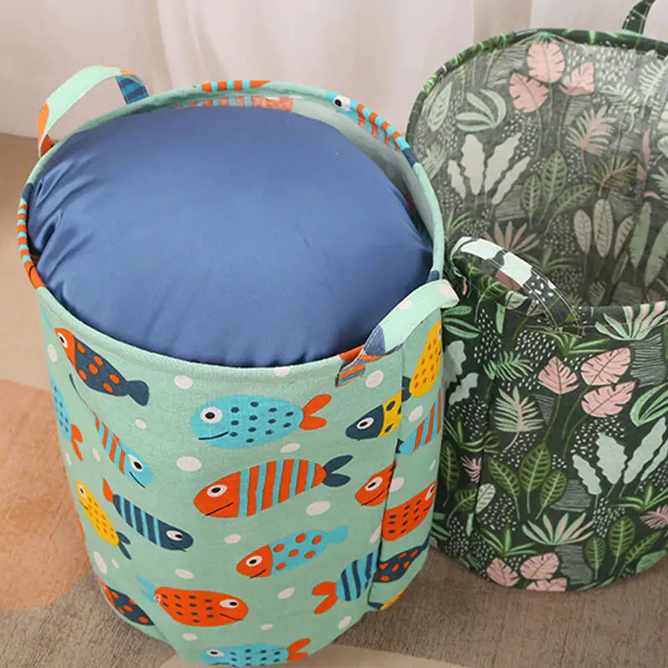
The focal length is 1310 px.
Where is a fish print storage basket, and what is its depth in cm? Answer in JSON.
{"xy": [244, 488], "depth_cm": 110.4}
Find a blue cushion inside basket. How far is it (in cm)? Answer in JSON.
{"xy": [225, 234], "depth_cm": 108.3}
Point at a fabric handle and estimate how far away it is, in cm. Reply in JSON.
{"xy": [521, 278], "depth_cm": 110.4}
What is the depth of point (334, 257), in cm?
108.8
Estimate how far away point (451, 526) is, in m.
1.397
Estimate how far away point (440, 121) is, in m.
1.386
